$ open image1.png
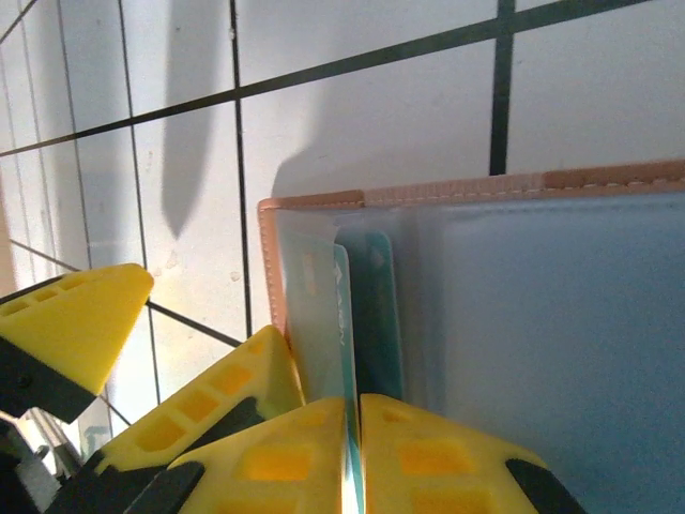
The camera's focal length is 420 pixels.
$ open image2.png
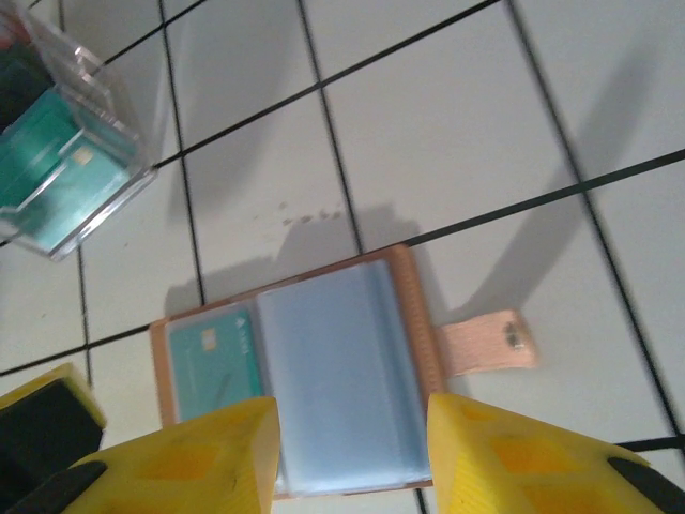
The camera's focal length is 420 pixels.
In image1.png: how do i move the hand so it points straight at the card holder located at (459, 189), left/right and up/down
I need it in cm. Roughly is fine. 3 centimetres to the right, 4 centimetres up
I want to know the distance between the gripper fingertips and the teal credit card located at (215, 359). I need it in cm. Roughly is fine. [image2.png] ~15 centimetres
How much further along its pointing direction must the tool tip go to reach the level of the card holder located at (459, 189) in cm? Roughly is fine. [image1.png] ~3 centimetres
